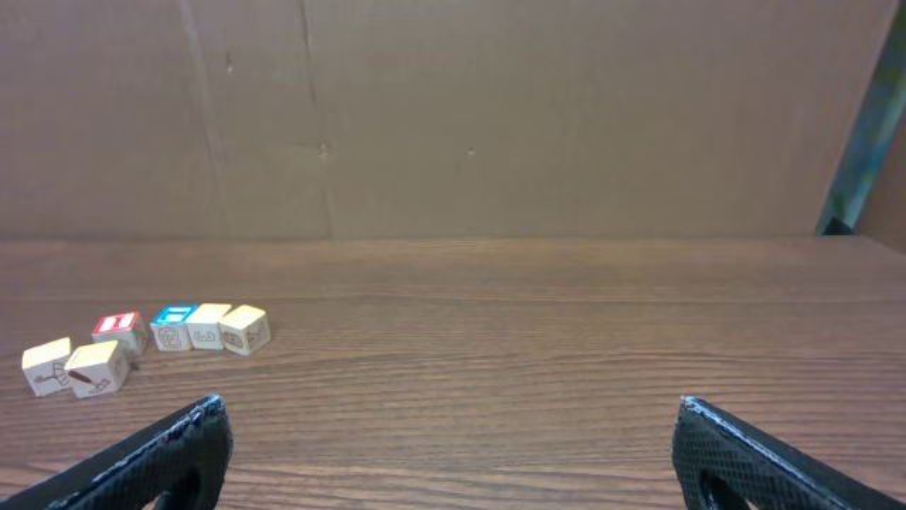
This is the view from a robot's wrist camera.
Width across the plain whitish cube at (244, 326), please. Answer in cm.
3.9 cm
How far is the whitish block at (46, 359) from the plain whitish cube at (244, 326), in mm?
148 mm
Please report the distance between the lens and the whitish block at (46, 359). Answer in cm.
36.2 cm
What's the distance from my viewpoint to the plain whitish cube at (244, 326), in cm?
40.2 cm
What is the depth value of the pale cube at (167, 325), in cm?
40.7 cm
